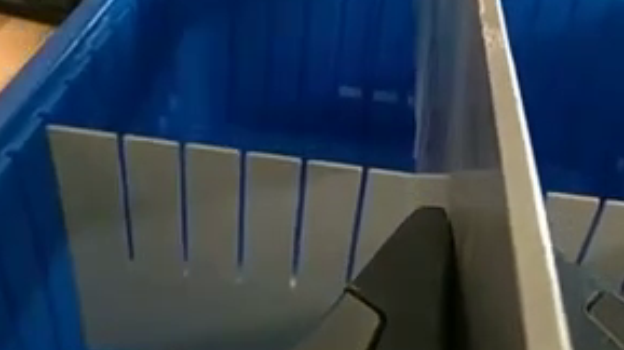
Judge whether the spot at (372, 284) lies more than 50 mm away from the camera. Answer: yes
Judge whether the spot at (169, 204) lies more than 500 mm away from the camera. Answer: no
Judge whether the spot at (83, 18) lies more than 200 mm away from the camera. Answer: yes
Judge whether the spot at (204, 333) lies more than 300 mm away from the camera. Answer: yes
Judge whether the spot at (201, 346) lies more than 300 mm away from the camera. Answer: yes
